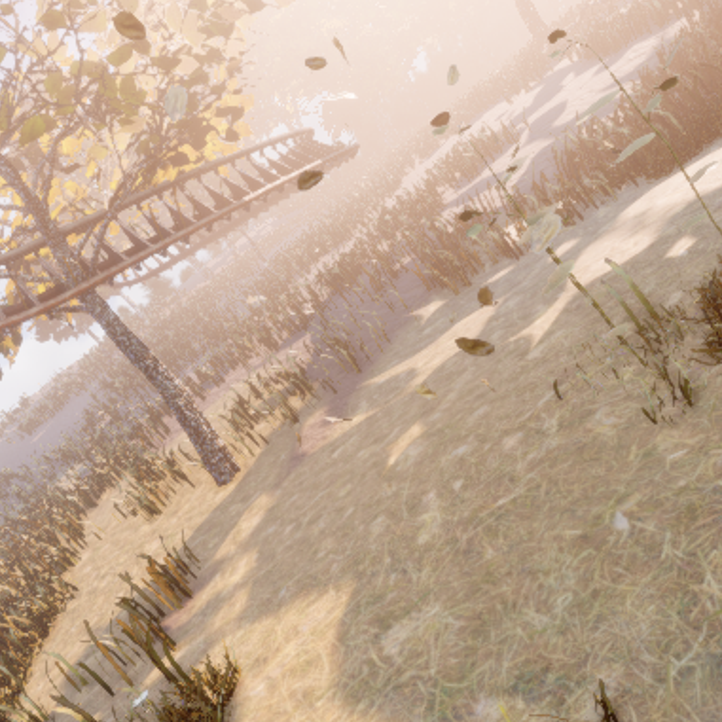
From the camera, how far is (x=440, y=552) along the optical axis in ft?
20.6

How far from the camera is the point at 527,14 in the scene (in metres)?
39.3

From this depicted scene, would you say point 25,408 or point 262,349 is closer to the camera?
point 262,349

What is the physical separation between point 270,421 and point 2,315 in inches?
305

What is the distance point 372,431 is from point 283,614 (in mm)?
4927

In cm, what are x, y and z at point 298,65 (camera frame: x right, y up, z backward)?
(-746, 3378, -7052)

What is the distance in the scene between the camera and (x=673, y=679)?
3621 mm

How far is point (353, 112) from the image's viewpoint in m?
69.3

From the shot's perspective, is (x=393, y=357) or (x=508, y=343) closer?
(x=508, y=343)

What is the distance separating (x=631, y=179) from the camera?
45.6 ft

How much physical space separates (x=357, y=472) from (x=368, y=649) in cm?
479

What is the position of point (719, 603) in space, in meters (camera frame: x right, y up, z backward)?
(2.16, -1.48, -3.80)

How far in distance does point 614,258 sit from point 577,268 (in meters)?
1.18

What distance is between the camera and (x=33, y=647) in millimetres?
15399

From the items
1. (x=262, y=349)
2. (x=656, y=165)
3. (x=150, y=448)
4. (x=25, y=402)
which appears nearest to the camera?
(x=656, y=165)

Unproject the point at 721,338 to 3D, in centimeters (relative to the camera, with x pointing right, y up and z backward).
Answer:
(330, 20, -590)

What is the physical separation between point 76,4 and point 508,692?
47.9ft

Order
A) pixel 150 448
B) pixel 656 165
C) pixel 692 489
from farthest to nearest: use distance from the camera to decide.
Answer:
pixel 150 448
pixel 656 165
pixel 692 489

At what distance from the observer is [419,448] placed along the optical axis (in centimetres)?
917

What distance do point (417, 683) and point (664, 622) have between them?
78.0 inches

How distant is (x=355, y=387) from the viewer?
52.4 feet

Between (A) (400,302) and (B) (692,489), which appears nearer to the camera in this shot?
(B) (692,489)

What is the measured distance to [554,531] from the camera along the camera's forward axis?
5.32m
